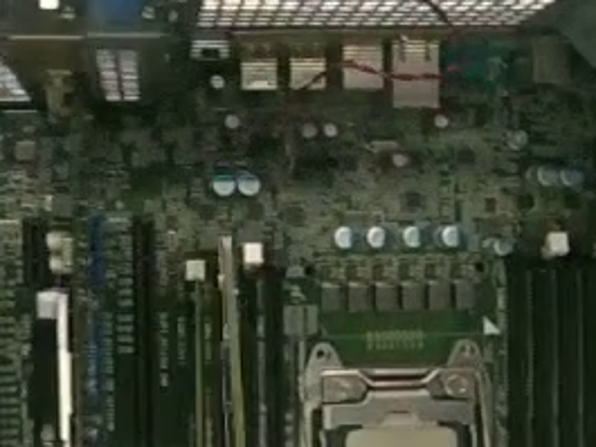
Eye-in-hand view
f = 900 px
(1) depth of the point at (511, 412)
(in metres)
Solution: The point at (511, 412) sits about 0.356m away.
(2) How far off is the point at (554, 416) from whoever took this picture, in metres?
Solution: Roughly 0.358m.
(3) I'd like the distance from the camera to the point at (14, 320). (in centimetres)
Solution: Its depth is about 32.4cm.
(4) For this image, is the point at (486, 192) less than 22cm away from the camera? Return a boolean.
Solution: false
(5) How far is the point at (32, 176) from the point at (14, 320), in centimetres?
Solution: It comes to 5.5cm.
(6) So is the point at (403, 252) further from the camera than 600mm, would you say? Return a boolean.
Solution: false
